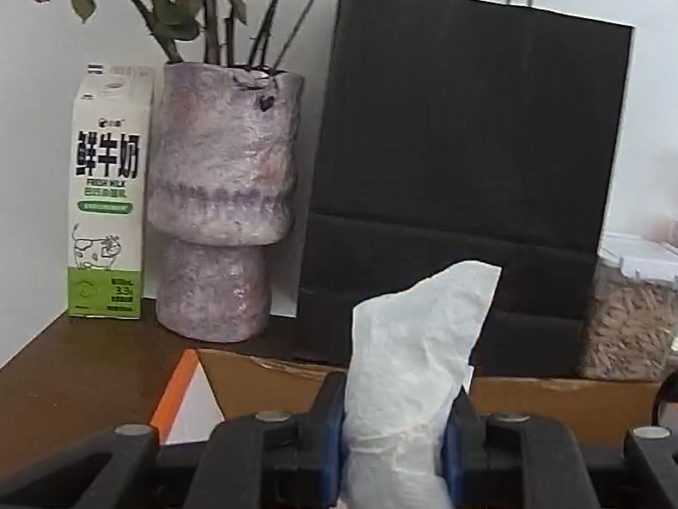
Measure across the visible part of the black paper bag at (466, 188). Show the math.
Actual size ≈ 25.7 cm
Edge pixels: (310, 164), (606, 210)
Size in pixels = √((606 − 310)² + (210 − 164)²) = 300 px
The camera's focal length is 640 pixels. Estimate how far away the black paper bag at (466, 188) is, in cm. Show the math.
Distance from the camera = focal length × actual size / size in pixels = 640 × 25.7 / 300 = 54.8 cm
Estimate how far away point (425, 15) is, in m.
0.525
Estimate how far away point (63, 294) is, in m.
0.660
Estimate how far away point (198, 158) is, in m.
0.514
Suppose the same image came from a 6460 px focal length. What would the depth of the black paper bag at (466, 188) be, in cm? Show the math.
Distance from the camera = focal length × actual size / size in pixels = 6460 × 25.7 / 300 = 553.4 cm
